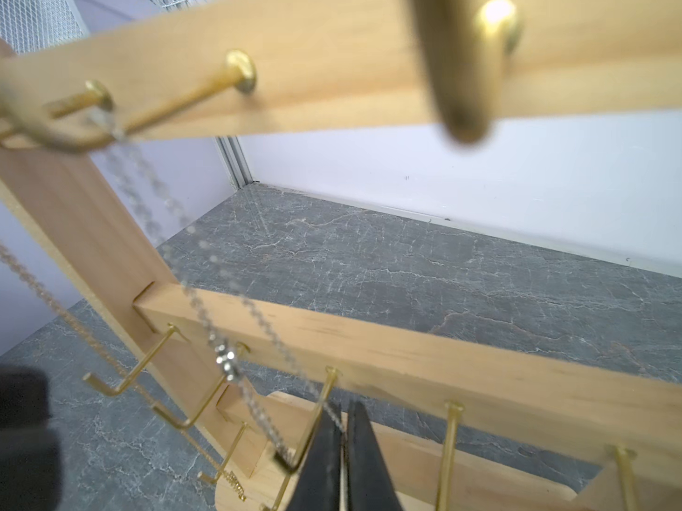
Next, the distance between the point at (21, 322) and the point at (537, 269). Measure in m. Roughly is fine. Answer: around 0.70 meters
Estimate the camera's range to the point at (158, 77). Measure in m. Roughly is fine. Answer: around 0.06 meters
Depth reading at the point at (46, 18) in m? Roughly is fine. Answer: around 0.31 meters
Kindly provide the distance between the point at (46, 18) and the point at (158, 77). Measure in m. Roughly is fine. Answer: around 0.41 meters
